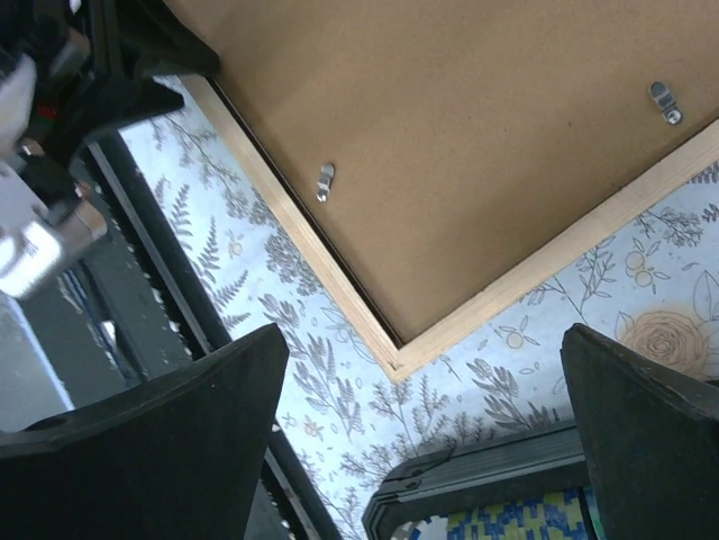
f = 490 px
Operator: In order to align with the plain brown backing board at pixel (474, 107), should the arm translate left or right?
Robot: right
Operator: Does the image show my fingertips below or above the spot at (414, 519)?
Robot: In the image, the fingertips are above the spot at (414, 519).
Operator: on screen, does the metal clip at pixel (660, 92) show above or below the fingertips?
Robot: In the frame, the metal clip at pixel (660, 92) is above the fingertips.
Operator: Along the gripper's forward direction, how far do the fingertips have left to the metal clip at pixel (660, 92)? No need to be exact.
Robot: The metal clip at pixel (660, 92): 136 millimetres.
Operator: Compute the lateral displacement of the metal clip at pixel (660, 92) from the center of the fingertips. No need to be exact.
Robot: 114 millimetres right.
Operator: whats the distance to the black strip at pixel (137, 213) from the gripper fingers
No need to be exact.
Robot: I'd put it at 284 millimetres.
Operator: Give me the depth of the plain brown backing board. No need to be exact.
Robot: 265 millimetres, roughly.
